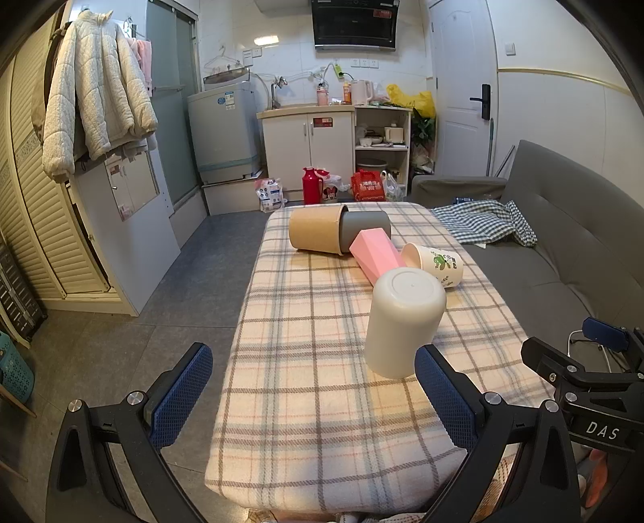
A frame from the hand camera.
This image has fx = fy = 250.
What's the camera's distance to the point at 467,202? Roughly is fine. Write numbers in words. Thirty-eight inches
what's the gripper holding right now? nothing, its jaws are open and empty.
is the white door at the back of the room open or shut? the white door at the back is shut.
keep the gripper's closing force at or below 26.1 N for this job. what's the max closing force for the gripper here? 26.1 N
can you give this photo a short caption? cups on a plaid-covered table beside a grey sofa
